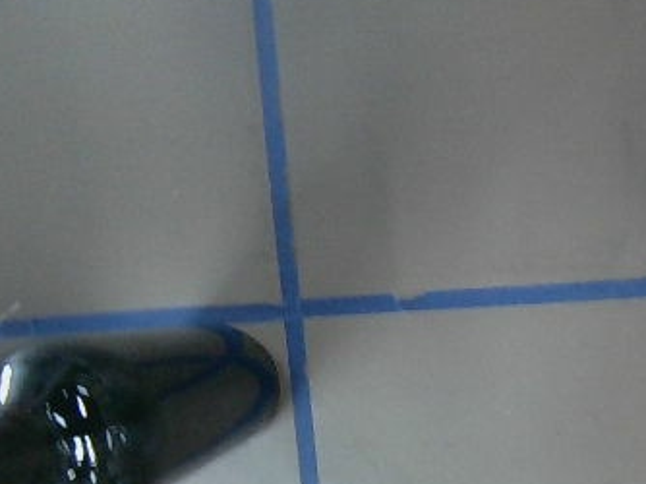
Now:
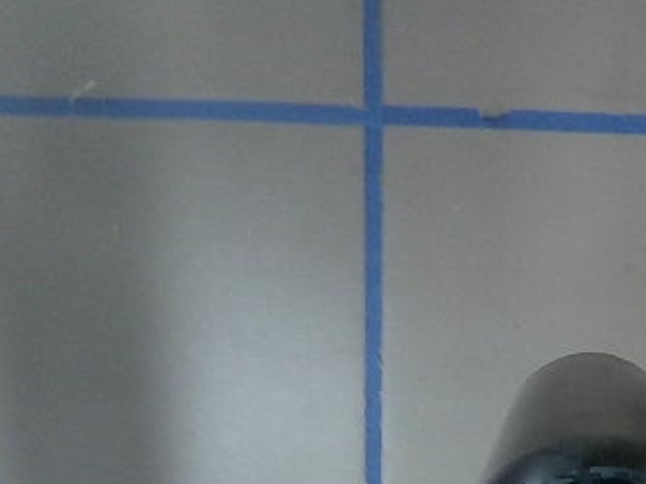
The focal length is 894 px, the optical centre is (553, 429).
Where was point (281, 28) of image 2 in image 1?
[198, 244]
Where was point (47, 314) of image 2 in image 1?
out of view
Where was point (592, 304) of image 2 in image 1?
[529, 473]
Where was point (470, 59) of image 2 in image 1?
[382, 253]
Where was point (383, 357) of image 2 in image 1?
out of view
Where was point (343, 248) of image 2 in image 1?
[276, 445]
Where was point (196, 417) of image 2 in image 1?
out of view
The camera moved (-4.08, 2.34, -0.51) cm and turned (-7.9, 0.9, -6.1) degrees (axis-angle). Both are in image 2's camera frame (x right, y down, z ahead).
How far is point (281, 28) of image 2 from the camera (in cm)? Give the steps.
In image 1: (198, 244)
Lens distortion: small
With the camera's turn undone = (198, 244) rotated by (7.9, -0.9, 6.1) degrees = (196, 69)
Parallax in x = 196 - 281 = -85 px
Pixels from centre = 196 - 553 = -357 px
Depth = (focal length * move right - pixels from centre * move ahead) / parallax = (894 * (-4.08) - (-357) * (-0.51)) / (-85) = (-3647.52 - 182.07) / (-85) = -3829.59 / (-85) = 45.1 cm
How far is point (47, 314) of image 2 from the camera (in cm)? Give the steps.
In image 1: out of view, so can't triangulate
Depth by eye ≈ 50.2 cm
